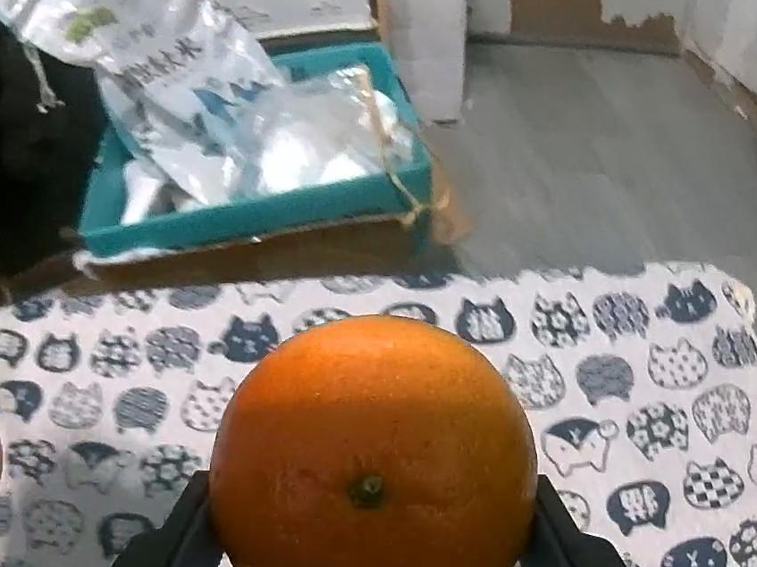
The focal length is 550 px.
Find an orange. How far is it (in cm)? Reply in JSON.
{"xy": [374, 459], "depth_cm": 8.4}
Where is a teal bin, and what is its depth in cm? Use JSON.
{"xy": [374, 193], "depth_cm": 50.1}
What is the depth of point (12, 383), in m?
0.352
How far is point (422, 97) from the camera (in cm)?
110.7
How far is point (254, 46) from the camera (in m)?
0.575
